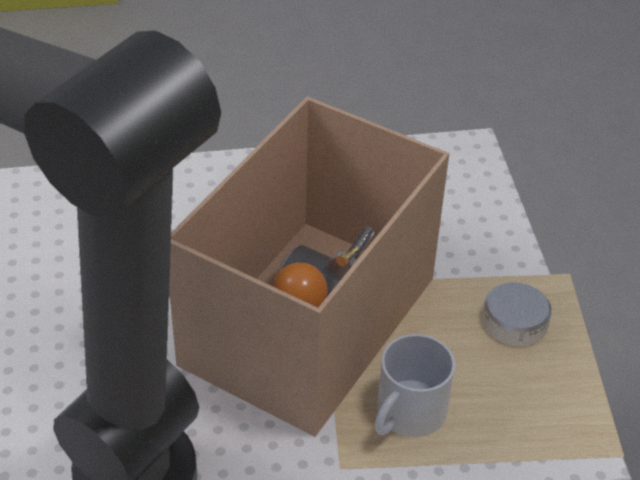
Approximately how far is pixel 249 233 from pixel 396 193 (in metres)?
0.192

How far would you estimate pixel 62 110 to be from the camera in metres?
0.878

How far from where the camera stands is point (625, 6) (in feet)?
10.586

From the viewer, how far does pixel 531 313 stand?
58.77 inches

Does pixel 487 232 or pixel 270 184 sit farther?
pixel 487 232

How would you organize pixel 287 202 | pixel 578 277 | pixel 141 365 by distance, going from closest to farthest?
pixel 141 365 < pixel 287 202 < pixel 578 277

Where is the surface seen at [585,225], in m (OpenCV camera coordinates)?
(0.584, -0.032, 2.622)

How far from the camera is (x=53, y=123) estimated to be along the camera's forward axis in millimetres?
896

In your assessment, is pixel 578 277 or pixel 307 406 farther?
pixel 578 277

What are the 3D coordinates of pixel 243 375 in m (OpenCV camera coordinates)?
(-0.090, 0.159, 1.395)

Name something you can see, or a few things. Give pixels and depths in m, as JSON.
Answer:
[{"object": "can", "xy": [516, 314], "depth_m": 1.491}, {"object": "ball", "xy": [302, 283], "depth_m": 1.414}]

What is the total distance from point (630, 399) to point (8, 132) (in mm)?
1527

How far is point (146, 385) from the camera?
1163 mm

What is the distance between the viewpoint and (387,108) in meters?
2.893

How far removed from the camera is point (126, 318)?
3.511 ft

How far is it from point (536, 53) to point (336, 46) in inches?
20.26

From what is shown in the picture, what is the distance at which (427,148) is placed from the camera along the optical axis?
4.693ft

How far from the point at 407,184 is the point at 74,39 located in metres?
1.796
